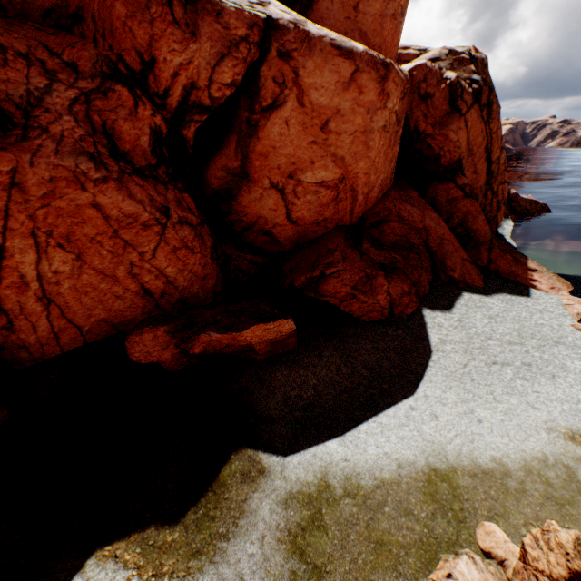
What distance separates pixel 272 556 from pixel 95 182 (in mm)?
13329

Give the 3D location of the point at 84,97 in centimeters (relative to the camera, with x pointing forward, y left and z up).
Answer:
(1133, 802, 752)

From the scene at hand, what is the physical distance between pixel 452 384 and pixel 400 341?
2.59 m

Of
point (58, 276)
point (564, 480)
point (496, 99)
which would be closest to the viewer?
point (564, 480)

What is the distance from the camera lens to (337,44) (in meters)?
14.5

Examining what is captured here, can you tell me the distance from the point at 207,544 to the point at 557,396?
44.5 ft

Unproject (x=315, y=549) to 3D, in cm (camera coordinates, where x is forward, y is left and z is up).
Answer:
(748, -64, -667)

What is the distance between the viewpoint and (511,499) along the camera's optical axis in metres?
8.11

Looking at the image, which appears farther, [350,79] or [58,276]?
[350,79]

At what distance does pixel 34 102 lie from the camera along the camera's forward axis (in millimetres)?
10438

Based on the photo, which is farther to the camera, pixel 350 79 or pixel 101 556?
pixel 350 79

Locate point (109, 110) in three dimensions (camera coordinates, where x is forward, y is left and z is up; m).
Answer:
(11.78, 7.34, 7.31)

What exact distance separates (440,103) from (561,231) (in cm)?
2081

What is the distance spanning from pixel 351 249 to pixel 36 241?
43.9ft

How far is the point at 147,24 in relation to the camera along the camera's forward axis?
11.2 meters

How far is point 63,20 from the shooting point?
12.1m

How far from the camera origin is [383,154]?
1673 cm

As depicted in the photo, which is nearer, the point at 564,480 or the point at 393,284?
the point at 564,480

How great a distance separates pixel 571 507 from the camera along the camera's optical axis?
7992 mm

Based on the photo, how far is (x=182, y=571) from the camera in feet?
22.9

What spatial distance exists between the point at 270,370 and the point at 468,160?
74.6 ft

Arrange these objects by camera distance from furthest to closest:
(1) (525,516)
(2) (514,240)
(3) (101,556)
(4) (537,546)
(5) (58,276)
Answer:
(2) (514,240), (5) (58,276), (1) (525,516), (3) (101,556), (4) (537,546)

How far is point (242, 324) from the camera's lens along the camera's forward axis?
33.6 ft
